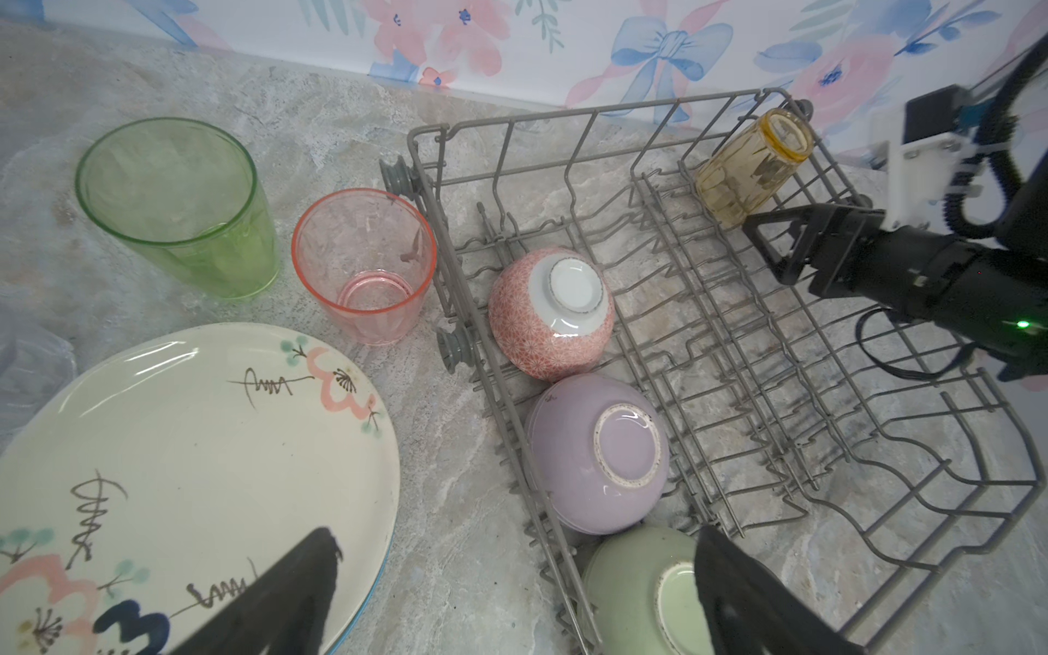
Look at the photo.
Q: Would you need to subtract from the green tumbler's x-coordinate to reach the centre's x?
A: no
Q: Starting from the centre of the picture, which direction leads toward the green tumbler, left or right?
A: left
